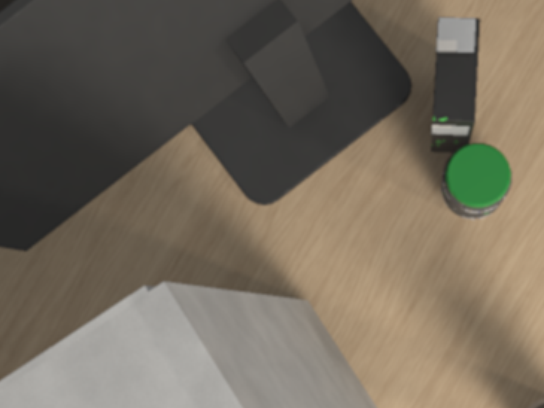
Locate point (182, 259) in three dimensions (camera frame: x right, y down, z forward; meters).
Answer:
(-0.096, 0.061, 1.062)

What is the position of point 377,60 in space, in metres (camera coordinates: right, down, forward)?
(0.114, -0.154, 1.044)

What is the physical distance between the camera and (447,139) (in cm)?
95.1

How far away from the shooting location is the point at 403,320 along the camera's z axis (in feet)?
3.340

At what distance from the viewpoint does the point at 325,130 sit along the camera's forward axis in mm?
1044

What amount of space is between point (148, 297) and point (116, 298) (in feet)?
2.032

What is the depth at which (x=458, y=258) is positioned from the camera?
101.7cm

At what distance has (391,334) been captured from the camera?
101.8 centimetres

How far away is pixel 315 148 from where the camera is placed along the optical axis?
104.3 centimetres

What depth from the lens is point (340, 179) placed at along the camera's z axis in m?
1.046

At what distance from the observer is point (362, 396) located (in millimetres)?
950

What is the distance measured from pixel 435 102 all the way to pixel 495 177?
0.352 ft

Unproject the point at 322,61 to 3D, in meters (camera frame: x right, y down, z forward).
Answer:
(0.055, -0.154, 1.053)

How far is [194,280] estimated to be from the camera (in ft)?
3.469
